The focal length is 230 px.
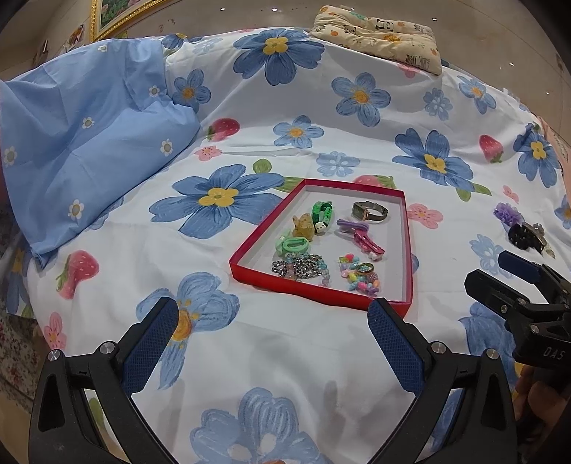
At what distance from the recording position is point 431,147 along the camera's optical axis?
0.56 m

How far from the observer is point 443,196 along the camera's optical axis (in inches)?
16.03

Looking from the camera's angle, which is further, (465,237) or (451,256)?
(465,237)

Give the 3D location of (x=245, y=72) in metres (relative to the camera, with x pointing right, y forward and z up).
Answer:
(-0.116, 0.555, 0.488)

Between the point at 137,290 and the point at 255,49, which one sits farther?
the point at 255,49

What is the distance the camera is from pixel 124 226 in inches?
13.52

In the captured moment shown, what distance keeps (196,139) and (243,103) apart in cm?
19.5

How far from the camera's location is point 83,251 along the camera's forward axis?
0.27m

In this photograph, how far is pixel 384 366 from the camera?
0.14 metres

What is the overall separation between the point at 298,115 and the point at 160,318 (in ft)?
2.15

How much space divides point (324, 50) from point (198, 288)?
676mm

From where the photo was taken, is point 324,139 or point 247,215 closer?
point 247,215

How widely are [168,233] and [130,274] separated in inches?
3.59

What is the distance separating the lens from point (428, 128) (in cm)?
54.5

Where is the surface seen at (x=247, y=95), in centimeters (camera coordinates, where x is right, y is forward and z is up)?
(-11.1, 59.3, 41.7)

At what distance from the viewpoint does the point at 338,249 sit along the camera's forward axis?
1.014 ft

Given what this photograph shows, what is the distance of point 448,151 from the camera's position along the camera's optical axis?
0.55m

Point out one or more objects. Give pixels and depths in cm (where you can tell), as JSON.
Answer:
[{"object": "light blue pillow", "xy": [86, 140]}, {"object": "beaded chain bracelet", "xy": [302, 269]}, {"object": "green hair tie", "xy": [292, 246]}, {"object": "green woven charm", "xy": [322, 213], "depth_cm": 38.7}, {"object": "shallow red tray", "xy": [243, 261]}, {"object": "small cream cushion", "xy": [378, 33]}]
